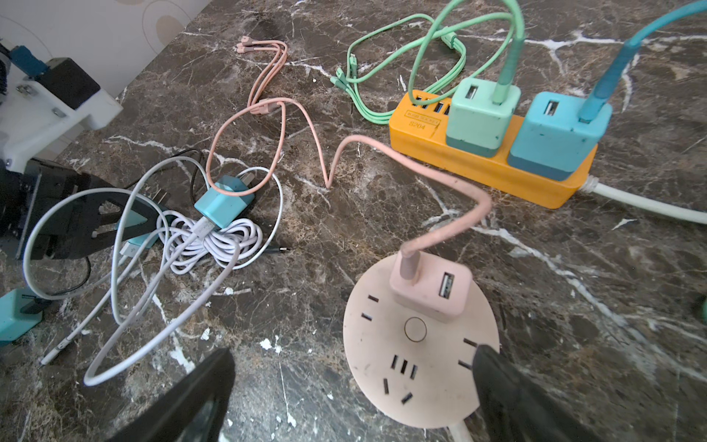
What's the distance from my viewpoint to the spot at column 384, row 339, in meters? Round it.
0.17 meters from the camera.

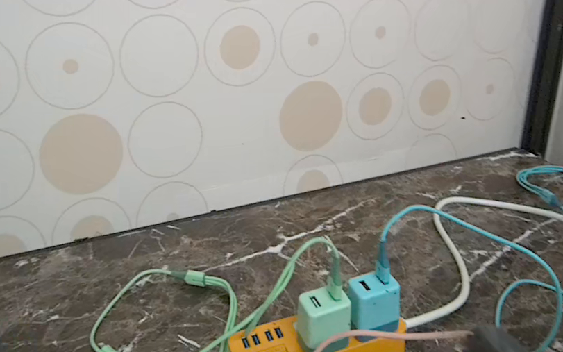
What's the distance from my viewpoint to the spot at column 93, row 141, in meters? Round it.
0.59 meters from the camera.

